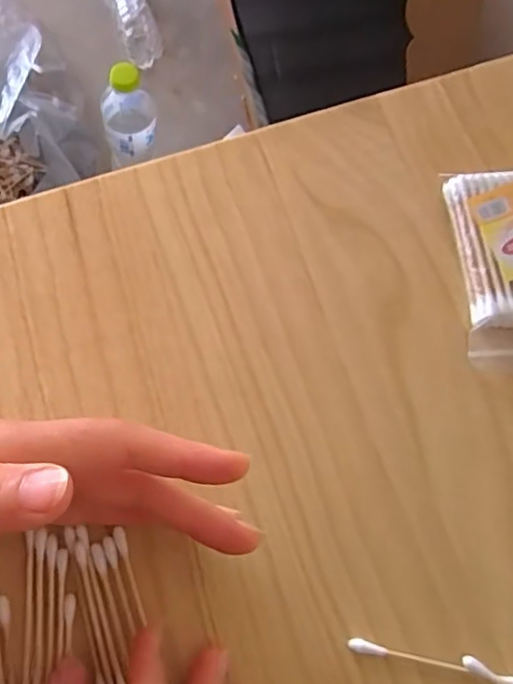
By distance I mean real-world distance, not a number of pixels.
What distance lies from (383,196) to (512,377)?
0.337 ft

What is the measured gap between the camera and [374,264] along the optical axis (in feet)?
0.98

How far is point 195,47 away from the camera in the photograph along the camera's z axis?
92.3 centimetres

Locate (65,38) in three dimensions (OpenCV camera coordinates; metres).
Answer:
(-0.295, -0.466, 0.929)

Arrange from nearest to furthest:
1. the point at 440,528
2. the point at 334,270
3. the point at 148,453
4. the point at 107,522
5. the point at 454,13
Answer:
the point at 148,453
the point at 107,522
the point at 440,528
the point at 334,270
the point at 454,13

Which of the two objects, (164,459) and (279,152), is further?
(279,152)

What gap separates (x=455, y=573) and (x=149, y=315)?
17.0cm

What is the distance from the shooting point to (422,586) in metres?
0.26

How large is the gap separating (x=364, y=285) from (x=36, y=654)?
0.21m

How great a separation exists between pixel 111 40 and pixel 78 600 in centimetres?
89.5

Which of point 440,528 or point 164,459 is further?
point 440,528

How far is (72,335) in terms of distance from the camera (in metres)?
0.27

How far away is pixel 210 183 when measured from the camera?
30.1 cm

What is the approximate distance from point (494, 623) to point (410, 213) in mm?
183

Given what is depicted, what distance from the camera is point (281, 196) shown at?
0.998ft

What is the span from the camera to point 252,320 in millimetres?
287

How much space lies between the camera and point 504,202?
0.963ft

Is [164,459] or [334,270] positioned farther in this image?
[334,270]

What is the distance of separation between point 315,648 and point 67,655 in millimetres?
98

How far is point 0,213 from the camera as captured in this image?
0.933ft

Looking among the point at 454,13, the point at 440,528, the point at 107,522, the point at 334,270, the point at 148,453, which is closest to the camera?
the point at 148,453

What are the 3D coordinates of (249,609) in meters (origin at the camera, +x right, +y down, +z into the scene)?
(-0.004, 0.108, 0.248)

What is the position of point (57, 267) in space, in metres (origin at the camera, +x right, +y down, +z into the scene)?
(-0.093, -0.035, 0.279)
